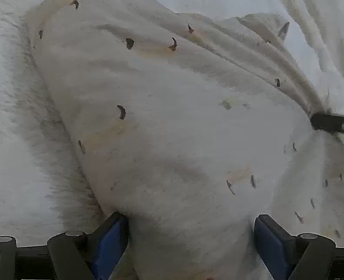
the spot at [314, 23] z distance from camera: 574 millimetres
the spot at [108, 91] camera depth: 153 millimetres
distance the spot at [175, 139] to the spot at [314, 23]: 558 millimetres
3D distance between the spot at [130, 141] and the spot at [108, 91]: 28 millimetres
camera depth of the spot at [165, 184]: 142 millimetres
